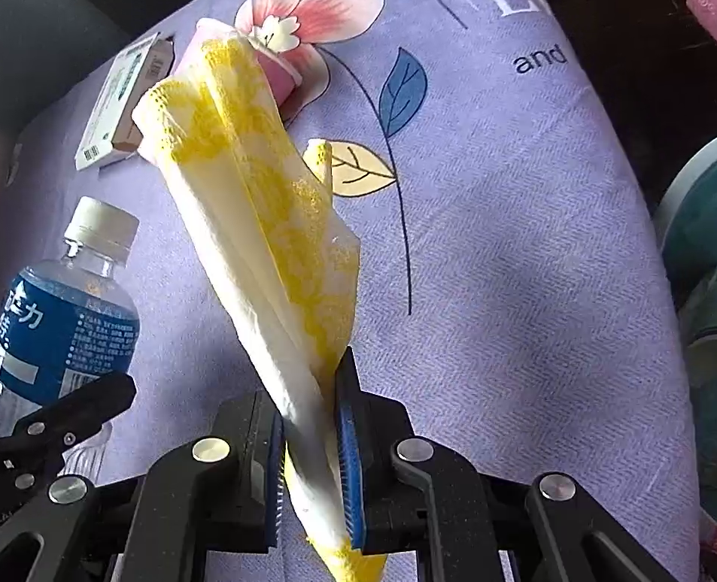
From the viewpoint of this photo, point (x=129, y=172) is 0.321 meters away.
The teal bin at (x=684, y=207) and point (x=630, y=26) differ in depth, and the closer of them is the teal bin at (x=684, y=207).
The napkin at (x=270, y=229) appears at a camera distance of 0.101 meters.
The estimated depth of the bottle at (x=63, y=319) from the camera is 0.151 meters.
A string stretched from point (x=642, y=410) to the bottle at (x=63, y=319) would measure 0.214 meters.
